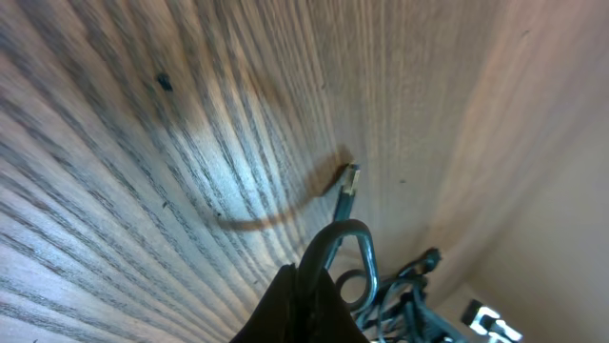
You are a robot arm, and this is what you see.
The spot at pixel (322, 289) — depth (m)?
0.077 meters.
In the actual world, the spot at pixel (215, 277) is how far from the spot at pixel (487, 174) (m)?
0.282 meters.
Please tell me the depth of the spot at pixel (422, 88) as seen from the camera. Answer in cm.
14.4 centimeters.
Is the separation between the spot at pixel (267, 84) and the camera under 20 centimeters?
Yep.
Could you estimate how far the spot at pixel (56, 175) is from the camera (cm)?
7.7 centimeters.
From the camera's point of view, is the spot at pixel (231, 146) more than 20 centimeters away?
Nope.
